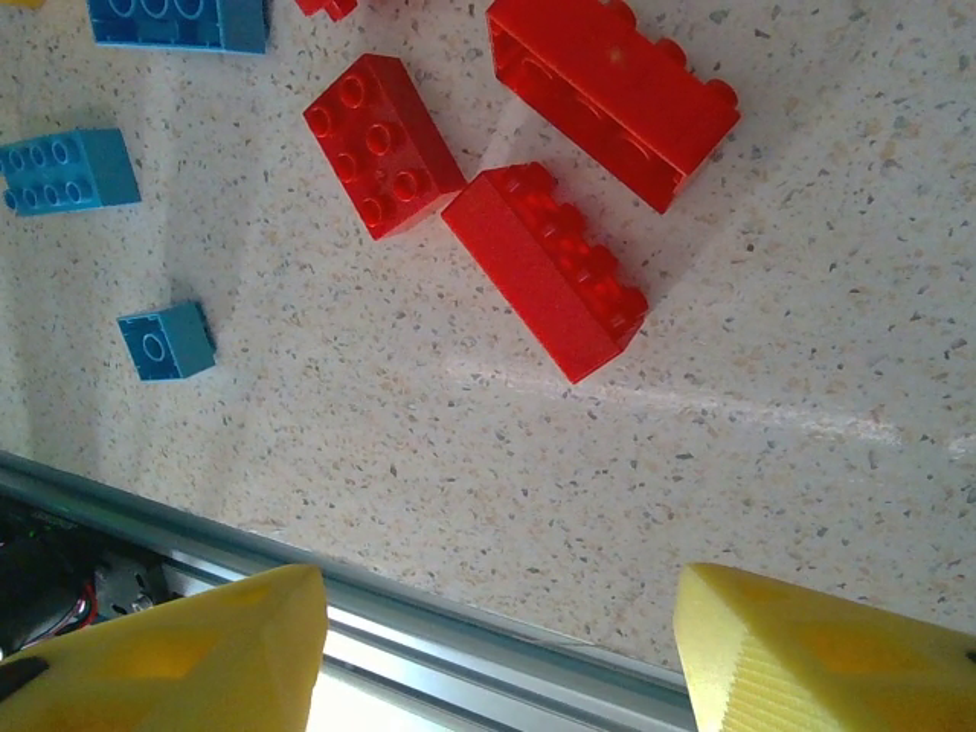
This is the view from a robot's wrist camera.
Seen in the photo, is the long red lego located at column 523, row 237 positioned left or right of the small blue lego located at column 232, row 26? Right
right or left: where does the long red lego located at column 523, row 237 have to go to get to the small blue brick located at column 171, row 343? Left
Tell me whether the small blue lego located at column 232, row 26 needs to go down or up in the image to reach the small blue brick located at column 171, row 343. Down
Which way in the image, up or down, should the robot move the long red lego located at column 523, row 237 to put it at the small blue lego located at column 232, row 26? Up
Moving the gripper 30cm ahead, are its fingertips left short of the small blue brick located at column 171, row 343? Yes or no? No
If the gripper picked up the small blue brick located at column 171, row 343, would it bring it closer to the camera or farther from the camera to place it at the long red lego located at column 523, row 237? Closer
